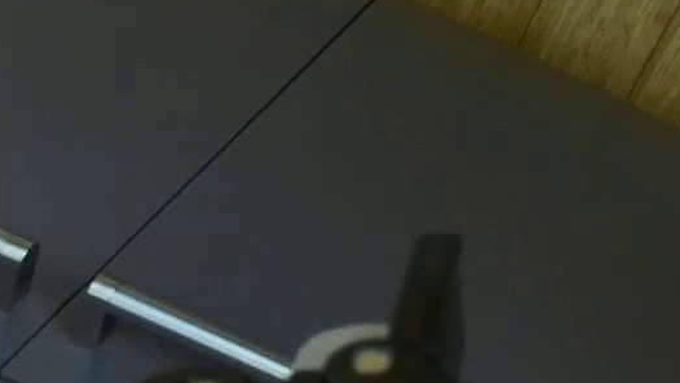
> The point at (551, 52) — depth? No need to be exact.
Roughly 1021 millimeters
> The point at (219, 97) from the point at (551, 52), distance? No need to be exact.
Roughly 462 millimeters
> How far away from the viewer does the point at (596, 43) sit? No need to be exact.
Roughly 1000 millimeters
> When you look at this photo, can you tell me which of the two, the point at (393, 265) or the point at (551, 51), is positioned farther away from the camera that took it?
The point at (551, 51)
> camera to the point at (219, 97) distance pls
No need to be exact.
Roughly 691 millimeters
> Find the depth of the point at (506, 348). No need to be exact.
Roughly 565 millimeters
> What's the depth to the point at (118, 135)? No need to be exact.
Roughly 619 millimeters
